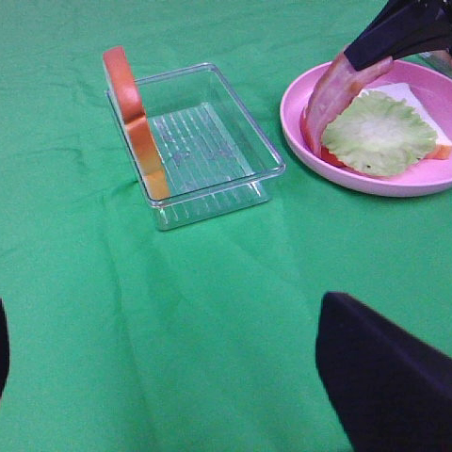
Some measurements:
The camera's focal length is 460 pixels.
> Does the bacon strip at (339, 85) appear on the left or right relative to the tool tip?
Right
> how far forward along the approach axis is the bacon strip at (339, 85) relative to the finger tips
About 33.7 centimeters
